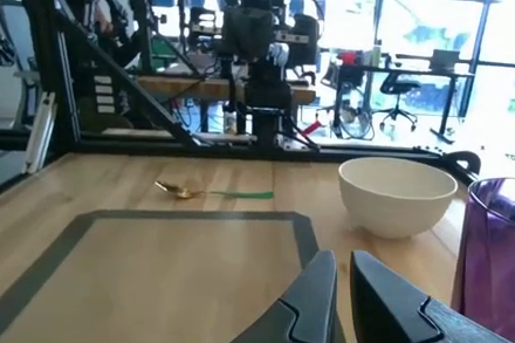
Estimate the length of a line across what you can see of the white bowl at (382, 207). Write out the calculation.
Physical size ≈ 12.8 cm
Opposite edges: (341, 195), (449, 201)
Size in the image = sqrt((449 - 341)^2 + (201 - 195)^2) = 108 px
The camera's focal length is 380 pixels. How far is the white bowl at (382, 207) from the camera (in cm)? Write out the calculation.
Depth = focal length * physical size / size in the image = 380 * 12.8 / 108 = 45.0 cm
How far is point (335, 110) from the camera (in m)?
4.002
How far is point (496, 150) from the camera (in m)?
3.989
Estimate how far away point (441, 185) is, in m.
0.527
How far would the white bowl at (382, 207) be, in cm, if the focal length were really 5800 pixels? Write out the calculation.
Depth = focal length * physical size / size in the image = 5800 * 12.8 / 108 = 687.4 cm
